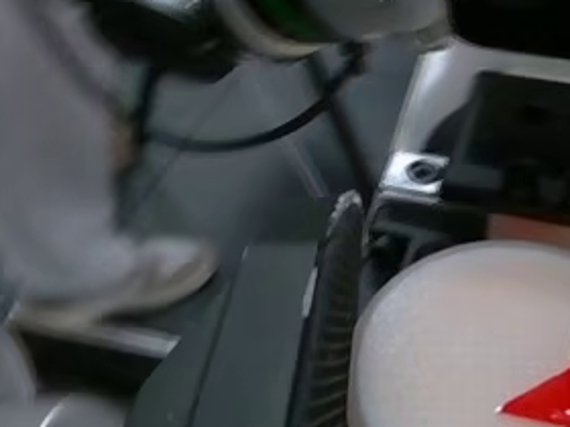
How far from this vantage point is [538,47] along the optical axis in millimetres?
132

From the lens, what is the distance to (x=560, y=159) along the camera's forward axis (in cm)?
12.9

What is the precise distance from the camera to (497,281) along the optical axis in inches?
3.52

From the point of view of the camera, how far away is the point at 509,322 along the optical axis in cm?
8.5

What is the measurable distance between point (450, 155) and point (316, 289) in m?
0.07

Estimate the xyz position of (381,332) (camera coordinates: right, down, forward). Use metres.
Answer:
(0.010, 0.013, 0.087)

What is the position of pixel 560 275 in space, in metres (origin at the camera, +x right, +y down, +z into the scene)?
(0.032, 0.007, 0.089)

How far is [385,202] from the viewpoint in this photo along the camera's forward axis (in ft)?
0.45

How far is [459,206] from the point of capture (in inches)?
5.15

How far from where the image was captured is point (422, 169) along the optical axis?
0.14 m

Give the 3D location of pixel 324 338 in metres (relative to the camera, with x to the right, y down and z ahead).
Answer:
(0.004, 0.012, 0.076)

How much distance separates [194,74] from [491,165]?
8.37 inches

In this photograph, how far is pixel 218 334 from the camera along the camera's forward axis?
73 mm

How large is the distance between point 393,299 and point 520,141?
5.5 centimetres

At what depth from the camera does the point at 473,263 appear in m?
0.09

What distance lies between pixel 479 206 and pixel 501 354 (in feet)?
0.17

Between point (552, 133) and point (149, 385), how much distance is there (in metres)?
0.09
